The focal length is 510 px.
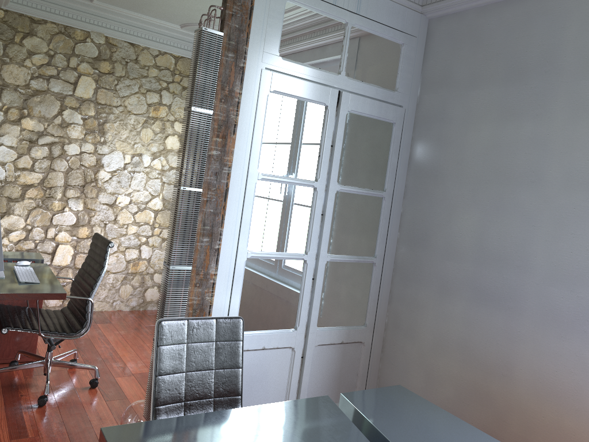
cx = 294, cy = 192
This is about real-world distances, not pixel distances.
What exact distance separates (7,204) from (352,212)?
3404mm

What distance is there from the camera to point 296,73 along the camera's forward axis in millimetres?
2843

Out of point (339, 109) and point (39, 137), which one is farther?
point (39, 137)

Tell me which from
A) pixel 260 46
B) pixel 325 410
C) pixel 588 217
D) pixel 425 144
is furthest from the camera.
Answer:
pixel 425 144

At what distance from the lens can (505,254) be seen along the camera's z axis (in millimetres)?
2723

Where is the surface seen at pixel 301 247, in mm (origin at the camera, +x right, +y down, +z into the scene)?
(42, 324, 2986)

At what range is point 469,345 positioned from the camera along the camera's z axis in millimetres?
2849

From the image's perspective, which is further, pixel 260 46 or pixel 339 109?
pixel 339 109

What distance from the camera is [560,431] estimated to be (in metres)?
2.39

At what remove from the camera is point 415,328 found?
125 inches

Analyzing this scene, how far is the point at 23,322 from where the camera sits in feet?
10.6

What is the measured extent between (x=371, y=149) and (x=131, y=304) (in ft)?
11.4

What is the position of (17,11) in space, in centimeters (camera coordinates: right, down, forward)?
(-252, -164, 463)

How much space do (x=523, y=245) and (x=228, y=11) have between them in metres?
1.94

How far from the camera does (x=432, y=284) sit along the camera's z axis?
3111 mm

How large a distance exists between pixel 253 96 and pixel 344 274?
124 cm

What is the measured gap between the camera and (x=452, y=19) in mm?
3201

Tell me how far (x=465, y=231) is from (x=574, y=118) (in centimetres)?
84

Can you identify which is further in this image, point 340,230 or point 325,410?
point 340,230

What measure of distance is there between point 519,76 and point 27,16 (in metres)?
4.26

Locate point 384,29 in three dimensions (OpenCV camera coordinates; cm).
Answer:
(56, -101, 316)

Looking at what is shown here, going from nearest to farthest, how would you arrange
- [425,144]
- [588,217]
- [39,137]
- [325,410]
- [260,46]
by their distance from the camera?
[325,410], [588,217], [260,46], [425,144], [39,137]

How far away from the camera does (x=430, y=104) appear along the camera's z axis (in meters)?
3.28
